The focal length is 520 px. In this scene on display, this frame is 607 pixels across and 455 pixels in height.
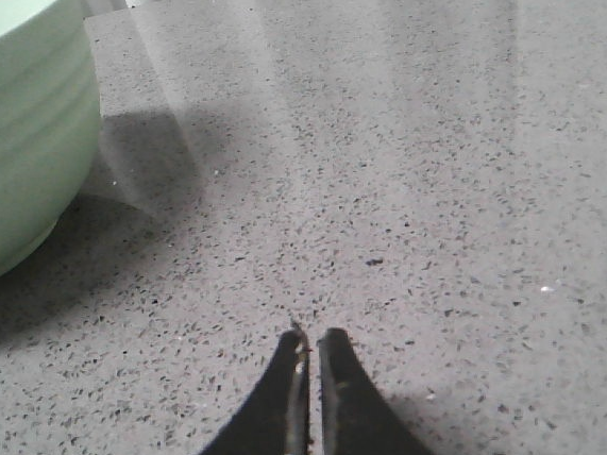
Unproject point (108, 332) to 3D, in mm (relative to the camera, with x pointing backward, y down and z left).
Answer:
(-194, 39, 72)

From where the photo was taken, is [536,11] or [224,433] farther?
[536,11]

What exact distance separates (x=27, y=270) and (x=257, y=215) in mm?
107

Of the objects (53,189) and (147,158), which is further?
(147,158)

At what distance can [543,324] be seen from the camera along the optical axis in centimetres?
15.4

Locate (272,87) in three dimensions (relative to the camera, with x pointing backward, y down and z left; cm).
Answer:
(-33.7, -9.0, 2.0)

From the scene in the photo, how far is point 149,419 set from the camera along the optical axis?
0.160 metres

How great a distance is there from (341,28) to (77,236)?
250 mm

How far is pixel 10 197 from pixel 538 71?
251 mm

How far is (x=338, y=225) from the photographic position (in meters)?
0.211

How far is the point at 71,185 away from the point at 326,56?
201 millimetres

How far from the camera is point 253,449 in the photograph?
72mm

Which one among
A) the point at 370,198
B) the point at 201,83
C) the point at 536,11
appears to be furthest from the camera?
the point at 201,83

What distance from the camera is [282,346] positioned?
0.105 m

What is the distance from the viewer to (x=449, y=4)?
1.239 ft

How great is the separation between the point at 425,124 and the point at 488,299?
4.57 inches

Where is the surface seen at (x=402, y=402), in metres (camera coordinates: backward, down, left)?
(-0.145, 0.048, -0.027)

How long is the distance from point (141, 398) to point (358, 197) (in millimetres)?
115

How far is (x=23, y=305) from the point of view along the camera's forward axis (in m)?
0.218

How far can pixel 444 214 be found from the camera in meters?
0.201

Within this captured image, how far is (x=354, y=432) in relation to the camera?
0.248 feet

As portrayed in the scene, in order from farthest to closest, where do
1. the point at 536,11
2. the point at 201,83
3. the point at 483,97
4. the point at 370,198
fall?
the point at 201,83 > the point at 536,11 > the point at 483,97 > the point at 370,198

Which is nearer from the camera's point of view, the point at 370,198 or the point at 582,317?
the point at 582,317
